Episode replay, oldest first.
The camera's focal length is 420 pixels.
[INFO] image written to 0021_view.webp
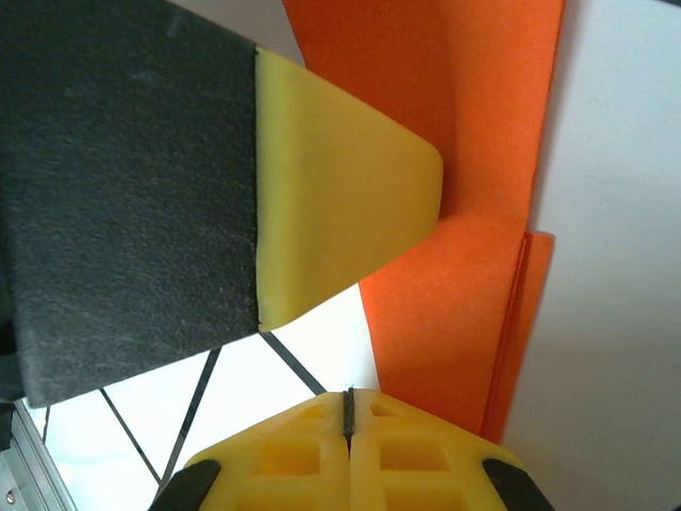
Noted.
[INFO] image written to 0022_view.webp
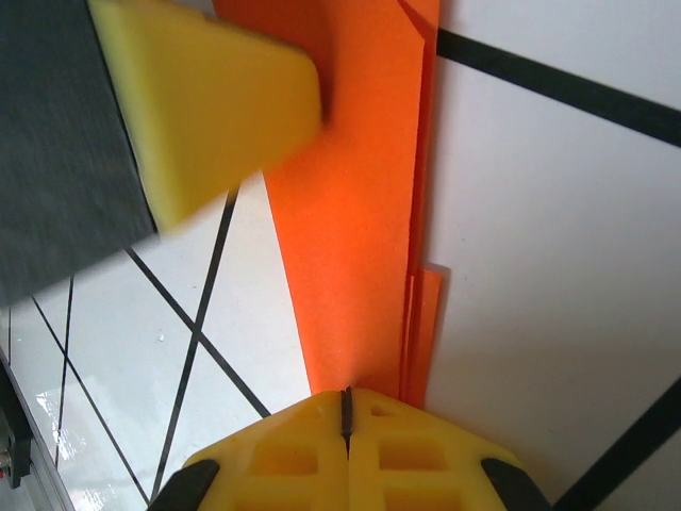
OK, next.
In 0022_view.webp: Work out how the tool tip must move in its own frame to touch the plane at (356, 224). 0.001 m right, 0.040 m up, 0.013 m forward.
